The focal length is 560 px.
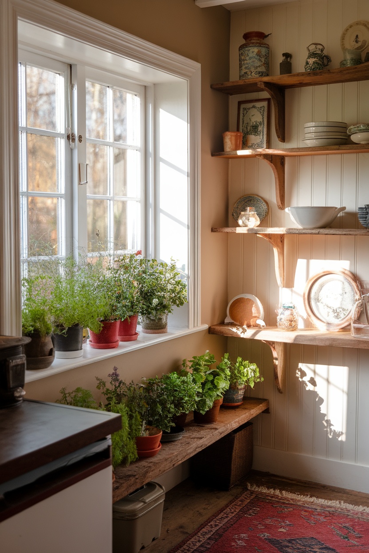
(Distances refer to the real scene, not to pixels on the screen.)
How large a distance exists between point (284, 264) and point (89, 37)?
5.42ft

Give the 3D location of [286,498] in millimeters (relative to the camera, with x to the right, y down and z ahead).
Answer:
(562, 1219, 3070)

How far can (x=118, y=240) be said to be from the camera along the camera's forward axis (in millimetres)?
2965

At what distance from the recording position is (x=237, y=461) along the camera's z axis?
10.5ft

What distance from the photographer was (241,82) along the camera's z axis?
10.2 ft

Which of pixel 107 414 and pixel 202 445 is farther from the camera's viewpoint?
pixel 202 445

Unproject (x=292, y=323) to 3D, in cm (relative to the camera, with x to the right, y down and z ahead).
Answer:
(61, 27, 315)

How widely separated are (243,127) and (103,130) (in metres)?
0.94

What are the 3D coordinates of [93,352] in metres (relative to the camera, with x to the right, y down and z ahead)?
(-0.40, 0.34, 2.49)

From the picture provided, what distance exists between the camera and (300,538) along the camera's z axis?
2.65m

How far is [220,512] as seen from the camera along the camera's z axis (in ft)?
9.52

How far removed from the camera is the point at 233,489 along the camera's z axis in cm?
317

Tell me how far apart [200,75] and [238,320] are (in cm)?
141

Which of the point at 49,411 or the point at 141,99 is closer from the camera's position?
the point at 49,411

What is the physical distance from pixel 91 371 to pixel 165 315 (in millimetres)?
641

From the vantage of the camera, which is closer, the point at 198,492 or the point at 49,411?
the point at 49,411

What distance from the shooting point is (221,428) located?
2.80 m

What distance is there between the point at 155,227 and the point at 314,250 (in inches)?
36.4

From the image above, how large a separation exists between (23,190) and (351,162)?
1.77 m

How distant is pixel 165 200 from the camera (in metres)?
3.11

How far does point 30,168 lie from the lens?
2.45 m

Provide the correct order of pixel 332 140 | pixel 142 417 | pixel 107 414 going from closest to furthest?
1. pixel 107 414
2. pixel 142 417
3. pixel 332 140

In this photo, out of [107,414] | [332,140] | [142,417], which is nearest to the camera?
[107,414]
